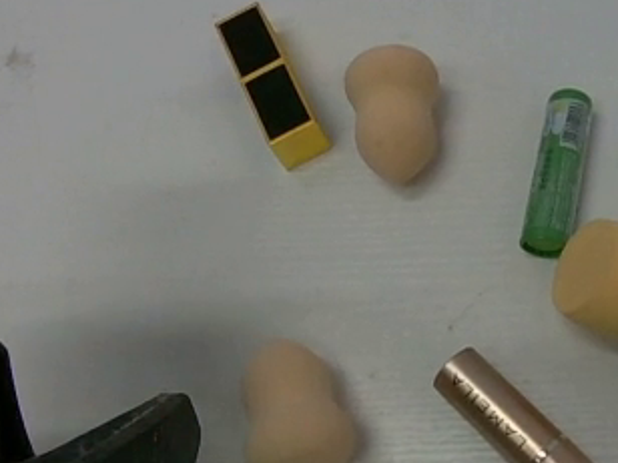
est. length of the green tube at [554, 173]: 6.7 cm
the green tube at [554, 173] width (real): 2.0 cm
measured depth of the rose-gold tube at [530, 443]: 26.8 cm
